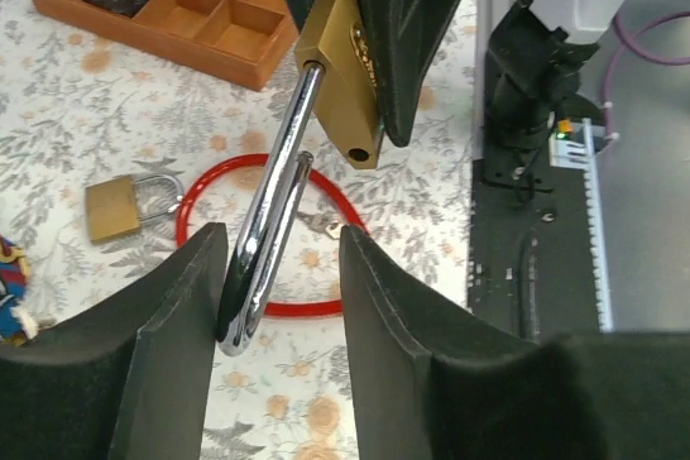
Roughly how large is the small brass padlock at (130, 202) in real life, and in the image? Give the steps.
Actual size ≈ 9.9 cm
Opposite edges: (88, 217), (181, 186)
Apparent size = √((181 - 88)² + (217 - 186)²) = 98 px
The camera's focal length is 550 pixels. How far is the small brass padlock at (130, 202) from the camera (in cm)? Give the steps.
Depth = focal length × actual size / apparent size = 550 × 9.9 / 98 = 55.6 cm
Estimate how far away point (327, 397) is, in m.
0.467
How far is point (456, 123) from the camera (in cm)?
61.8
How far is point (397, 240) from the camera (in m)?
0.543
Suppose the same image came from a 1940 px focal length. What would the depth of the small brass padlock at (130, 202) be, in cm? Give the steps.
Depth = focal length × actual size / apparent size = 1940 × 9.9 / 98 = 196.0 cm
